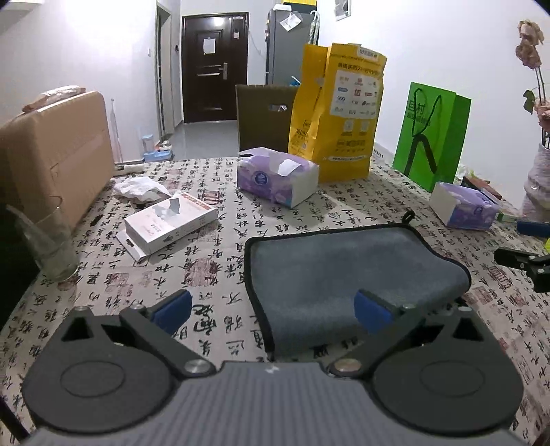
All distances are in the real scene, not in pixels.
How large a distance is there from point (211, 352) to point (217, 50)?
472.0 cm

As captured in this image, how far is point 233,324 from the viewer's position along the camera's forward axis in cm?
26.0

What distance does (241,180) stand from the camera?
19.71 inches

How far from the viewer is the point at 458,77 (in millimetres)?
731

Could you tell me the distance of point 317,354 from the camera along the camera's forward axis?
0.232 meters

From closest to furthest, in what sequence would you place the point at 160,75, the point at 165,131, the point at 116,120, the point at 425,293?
the point at 425,293
the point at 116,120
the point at 160,75
the point at 165,131

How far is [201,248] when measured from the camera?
0.359 m

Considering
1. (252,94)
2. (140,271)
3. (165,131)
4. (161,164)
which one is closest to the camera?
(140,271)

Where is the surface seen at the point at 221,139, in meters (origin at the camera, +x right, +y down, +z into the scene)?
(-0.733, -1.261, 3.402)

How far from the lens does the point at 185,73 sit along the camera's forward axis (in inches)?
146.53

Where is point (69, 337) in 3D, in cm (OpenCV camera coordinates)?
(-7.1, 3.8, 6.2)

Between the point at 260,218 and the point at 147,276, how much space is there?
205 millimetres

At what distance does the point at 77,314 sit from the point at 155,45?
3.655 metres

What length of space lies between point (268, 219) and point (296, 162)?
5.00 inches

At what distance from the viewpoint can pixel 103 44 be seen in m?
1.651

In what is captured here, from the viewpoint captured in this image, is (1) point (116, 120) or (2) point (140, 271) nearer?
(2) point (140, 271)

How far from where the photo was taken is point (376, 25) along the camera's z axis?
121.6 centimetres

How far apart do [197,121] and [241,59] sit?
54.90 inches

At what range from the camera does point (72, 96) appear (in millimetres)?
329

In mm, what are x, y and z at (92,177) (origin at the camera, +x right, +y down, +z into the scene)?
(-372, -106, 423)

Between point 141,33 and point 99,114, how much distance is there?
8.685 feet

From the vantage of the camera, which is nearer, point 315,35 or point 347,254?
point 347,254

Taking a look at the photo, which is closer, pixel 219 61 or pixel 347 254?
pixel 347 254
